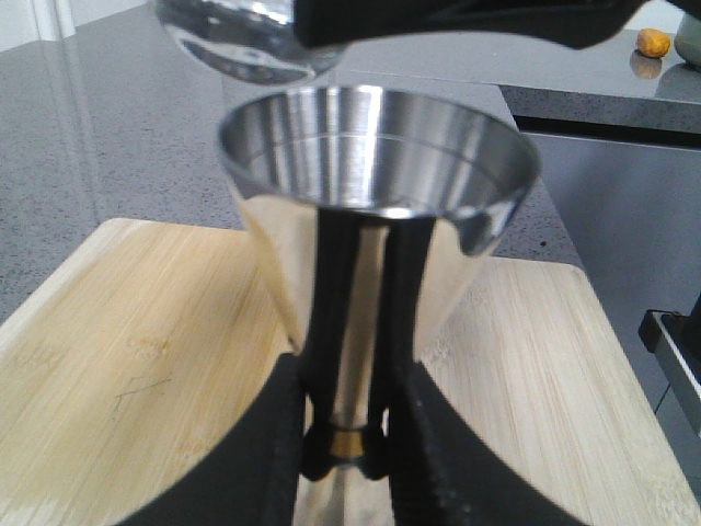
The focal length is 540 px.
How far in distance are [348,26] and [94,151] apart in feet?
1.376

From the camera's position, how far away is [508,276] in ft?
0.981

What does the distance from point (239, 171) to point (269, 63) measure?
43 mm

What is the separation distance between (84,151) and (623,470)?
1.422ft

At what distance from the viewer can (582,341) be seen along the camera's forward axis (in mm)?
256

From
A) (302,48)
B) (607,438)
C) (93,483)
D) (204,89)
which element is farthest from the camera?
(204,89)

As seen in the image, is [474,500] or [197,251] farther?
[197,251]

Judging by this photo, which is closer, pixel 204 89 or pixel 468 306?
pixel 468 306

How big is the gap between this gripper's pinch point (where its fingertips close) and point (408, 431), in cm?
3.2

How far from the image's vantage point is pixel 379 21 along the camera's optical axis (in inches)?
3.56

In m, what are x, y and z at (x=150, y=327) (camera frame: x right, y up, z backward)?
(-0.090, -0.039, -0.245)

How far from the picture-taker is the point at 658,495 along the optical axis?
0.189 meters

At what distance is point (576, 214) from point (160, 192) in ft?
2.088

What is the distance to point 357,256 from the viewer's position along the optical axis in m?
0.065

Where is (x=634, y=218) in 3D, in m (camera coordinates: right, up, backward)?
(0.421, 0.033, -0.809)

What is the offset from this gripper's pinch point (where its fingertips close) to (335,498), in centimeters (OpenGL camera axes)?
(-0.3, -3.2, -2.1)

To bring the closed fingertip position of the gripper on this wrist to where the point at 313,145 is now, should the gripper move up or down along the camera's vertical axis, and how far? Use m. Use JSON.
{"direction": "up", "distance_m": 0.051}

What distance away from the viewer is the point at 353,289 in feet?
0.230

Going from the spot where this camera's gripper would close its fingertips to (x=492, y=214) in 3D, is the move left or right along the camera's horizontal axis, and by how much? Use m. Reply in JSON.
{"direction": "right", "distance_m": 0.018}

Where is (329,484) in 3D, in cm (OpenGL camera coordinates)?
(-0.6, -6.2, -13.7)

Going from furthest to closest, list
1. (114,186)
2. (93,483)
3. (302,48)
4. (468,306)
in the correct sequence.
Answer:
(114,186), (468,306), (93,483), (302,48)

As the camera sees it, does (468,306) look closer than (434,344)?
No

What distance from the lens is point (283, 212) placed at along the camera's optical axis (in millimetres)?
65

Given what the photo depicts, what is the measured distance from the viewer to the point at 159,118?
0.524 m

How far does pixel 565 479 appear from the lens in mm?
192

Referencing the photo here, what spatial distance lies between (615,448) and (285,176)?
0.586 ft

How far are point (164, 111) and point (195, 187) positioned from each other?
7.02 inches
